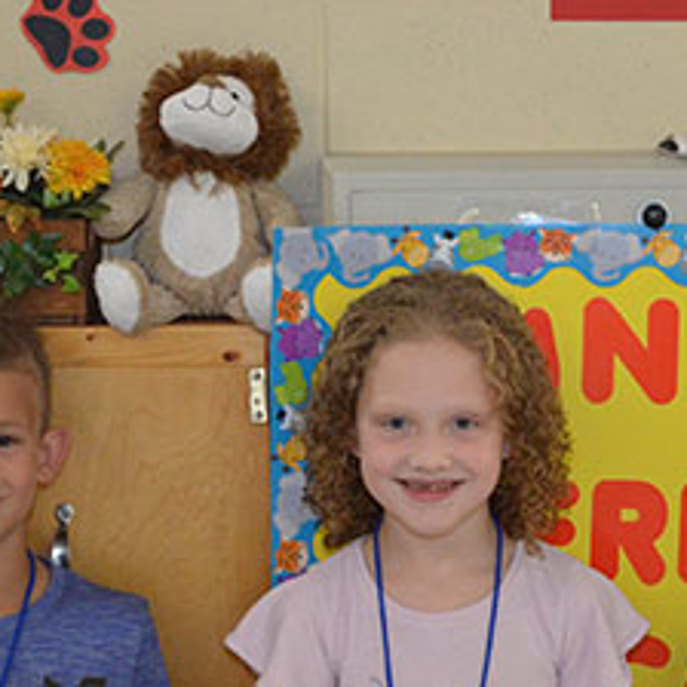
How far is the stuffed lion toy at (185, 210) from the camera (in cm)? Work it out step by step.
Edge pixels: (197, 50), (197, 318)
Real span ≈ 32.4 cm
Span in pixels = 318 - 50 = 268 px
Focal length ≈ 1390 px
Distance from the camera = focal length · real span / span in pixels = 1390 · 32.4 / 268 = 168.0 cm
